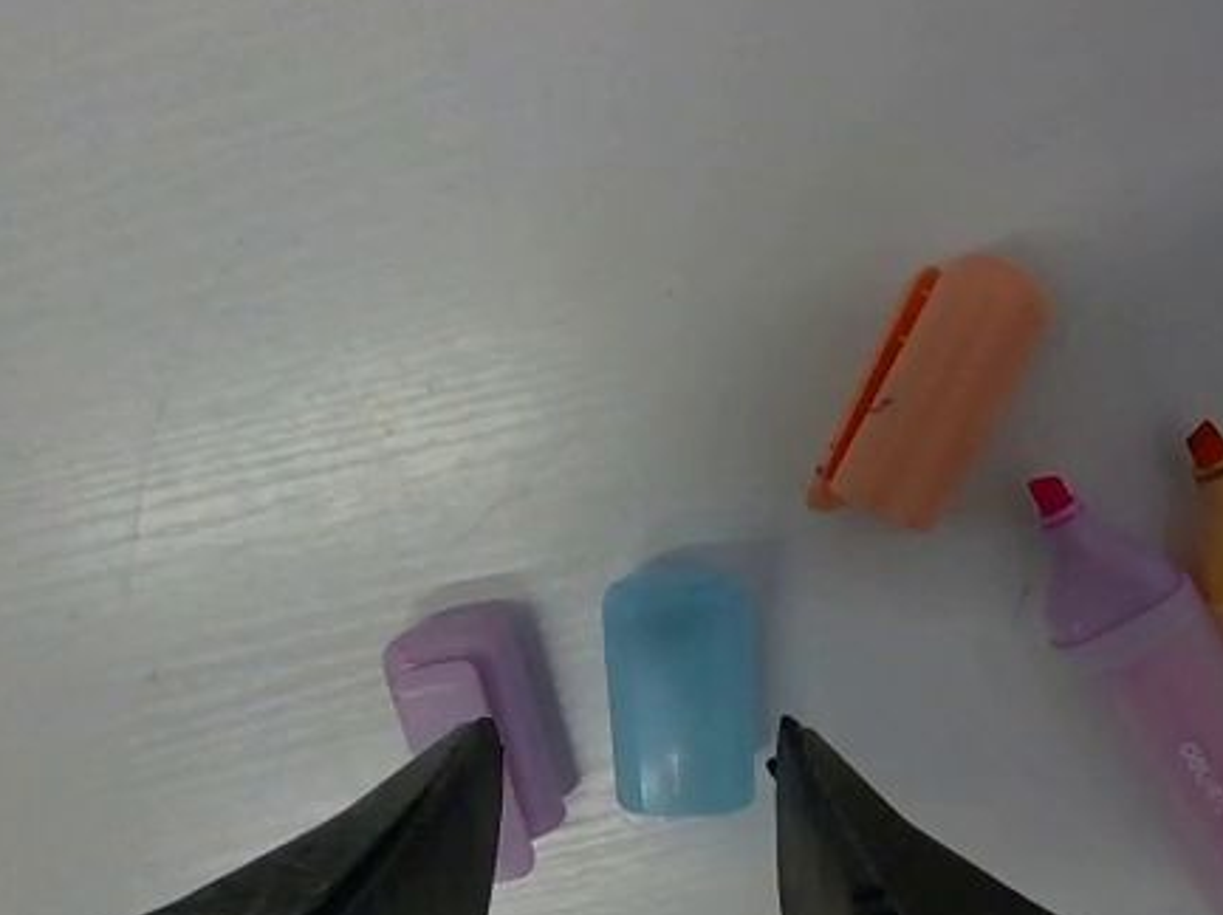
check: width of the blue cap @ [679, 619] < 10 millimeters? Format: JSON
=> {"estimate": false}
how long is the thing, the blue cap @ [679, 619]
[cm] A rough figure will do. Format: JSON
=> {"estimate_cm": 4}
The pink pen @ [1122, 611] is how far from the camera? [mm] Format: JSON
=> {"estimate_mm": 173}
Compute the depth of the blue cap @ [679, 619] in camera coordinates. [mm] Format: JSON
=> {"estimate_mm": 177}
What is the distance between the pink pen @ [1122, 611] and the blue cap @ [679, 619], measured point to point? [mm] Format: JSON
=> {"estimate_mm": 69}
